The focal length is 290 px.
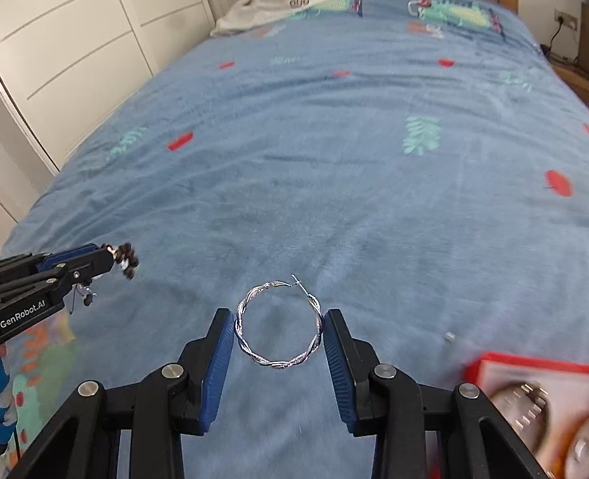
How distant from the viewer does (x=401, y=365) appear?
6.86 inches

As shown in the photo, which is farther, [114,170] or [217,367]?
[114,170]

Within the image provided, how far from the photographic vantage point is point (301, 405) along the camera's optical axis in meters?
0.17

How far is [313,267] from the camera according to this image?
23.7cm

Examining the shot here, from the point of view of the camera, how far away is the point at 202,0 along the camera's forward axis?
1.31 metres

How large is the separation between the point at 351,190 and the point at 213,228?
14.5 centimetres

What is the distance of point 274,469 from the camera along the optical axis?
0.15 m

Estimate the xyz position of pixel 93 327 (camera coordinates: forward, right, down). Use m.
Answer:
(0.241, -0.213, 0.094)

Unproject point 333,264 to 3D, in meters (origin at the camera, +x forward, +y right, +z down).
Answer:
(0.235, 0.032, 0.021)

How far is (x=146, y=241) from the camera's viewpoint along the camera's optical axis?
0.29m

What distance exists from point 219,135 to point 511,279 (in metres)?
0.40

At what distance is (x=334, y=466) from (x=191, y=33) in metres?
1.94

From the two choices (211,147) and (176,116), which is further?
(176,116)

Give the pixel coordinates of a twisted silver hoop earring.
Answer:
(279, 328)

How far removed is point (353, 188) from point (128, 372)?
28.1 centimetres

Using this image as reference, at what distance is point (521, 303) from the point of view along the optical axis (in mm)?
179

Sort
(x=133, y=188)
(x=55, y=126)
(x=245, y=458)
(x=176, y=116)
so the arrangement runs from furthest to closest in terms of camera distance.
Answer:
(x=55, y=126), (x=176, y=116), (x=133, y=188), (x=245, y=458)

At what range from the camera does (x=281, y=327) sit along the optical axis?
0.21m
